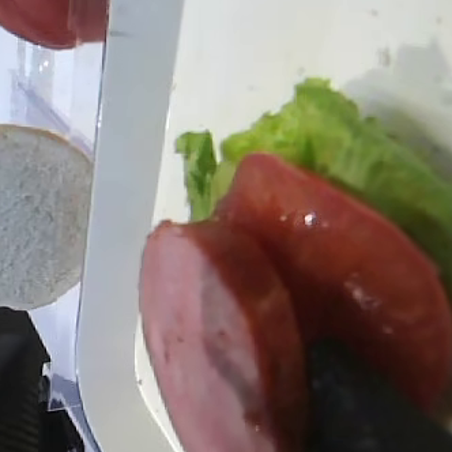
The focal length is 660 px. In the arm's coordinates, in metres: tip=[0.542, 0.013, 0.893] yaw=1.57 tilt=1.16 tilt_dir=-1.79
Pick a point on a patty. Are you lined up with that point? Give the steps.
Patty: pixel (222, 368)
Going straight down, the gripper lands at: (218, 378)
Offset right in the picture ≈ 0.002 m
Offset up in the picture ≈ 0.003 m
Picture right, in the arm's axes = (cos(yaw), sin(yaw)) = (cos(1.57), sin(1.57)) = (0.001, 1.000)
Picture up, in the arm's axes = (-sin(yaw), cos(yaw)) = (-1.000, 0.001)
Move = offset right × picture right + offset up × picture up = 0.002 × (0.001, 1.000) + 0.003 × (-1.000, 0.001) = (-0.003, 0.002) m
Goal = tip + move = (0.542, 0.013) + (-0.003, 0.002) = (0.539, 0.015) m
Distance to move = √((-0.003)² + 0.002²) = 0.004 m
Lined up (within 0.02 m)? 0.004 < 0.02, so yes
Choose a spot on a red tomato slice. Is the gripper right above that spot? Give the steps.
Red tomato slice: pixel (353, 266)
Going straight down, the gripper lands at: (218, 378)
Offset right in the picture ≈ 0.008 m
Offset up in the picture ≈ 0.021 m
Picture right, in the arm's axes = (cos(yaw), sin(yaw)) = (cos(1.57), sin(1.57)) = (0.001, 1.000)
Picture up, in the arm's axes = (-sin(yaw), cos(yaw)) = (-1.000, 0.001)
Move = offset right × picture right + offset up × picture up = 0.008 × (0.001, 1.000) + 0.021 × (-1.000, 0.001) = (-0.021, 0.008) m
Goal = tip + move = (0.542, 0.013) + (-0.021, 0.008) = (0.521, 0.021) m
Distance to move = √((-0.021)² + 0.008²) = 0.022 m
Lined up (within 0.02 m)? 0.022 ≥ 0.02, so no
